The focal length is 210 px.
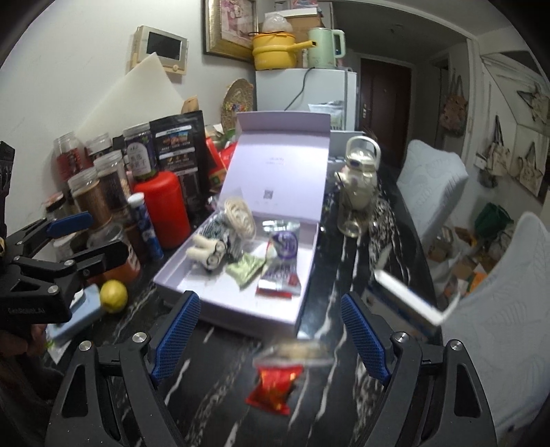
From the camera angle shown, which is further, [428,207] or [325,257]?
[428,207]

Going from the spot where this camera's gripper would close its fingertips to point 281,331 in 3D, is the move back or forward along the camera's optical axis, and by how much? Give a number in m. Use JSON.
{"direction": "forward", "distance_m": 0.117}

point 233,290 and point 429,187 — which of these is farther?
point 429,187

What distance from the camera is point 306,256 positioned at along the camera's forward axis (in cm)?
40.1

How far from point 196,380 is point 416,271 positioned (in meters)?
0.43

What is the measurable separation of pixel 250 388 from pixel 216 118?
947mm

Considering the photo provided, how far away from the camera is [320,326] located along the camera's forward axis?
28.4 cm

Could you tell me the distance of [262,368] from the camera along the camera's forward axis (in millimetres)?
198

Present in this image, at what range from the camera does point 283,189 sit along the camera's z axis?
0.43m

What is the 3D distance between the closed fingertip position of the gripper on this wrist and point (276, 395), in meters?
0.14

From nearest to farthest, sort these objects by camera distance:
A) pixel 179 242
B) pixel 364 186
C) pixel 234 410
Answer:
pixel 234 410
pixel 179 242
pixel 364 186

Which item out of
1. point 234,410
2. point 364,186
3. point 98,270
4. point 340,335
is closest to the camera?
point 98,270

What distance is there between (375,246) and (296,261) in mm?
215

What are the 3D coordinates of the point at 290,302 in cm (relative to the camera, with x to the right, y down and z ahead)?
(3.2, 10.7, 31.8)

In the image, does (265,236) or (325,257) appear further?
(265,236)

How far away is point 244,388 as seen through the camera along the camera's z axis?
0.21 metres

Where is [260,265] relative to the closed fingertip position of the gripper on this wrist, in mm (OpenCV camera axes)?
(-20, 18, 240)

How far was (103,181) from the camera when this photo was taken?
0.28 metres

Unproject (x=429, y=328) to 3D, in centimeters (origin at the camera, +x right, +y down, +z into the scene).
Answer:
(18.9, 11.2, 18.1)

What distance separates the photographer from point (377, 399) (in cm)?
18.0

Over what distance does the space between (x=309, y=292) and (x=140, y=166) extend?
393 millimetres

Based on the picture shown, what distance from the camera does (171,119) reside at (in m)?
0.39

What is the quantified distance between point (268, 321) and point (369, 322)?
0.17m

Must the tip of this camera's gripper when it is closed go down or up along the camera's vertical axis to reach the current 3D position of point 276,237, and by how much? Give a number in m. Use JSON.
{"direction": "up", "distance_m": 0.032}

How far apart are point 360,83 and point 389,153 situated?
1367 mm

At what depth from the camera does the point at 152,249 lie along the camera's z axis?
38.7cm

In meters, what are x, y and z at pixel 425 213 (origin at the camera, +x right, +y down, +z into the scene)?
(0.442, -0.061, 0.486)
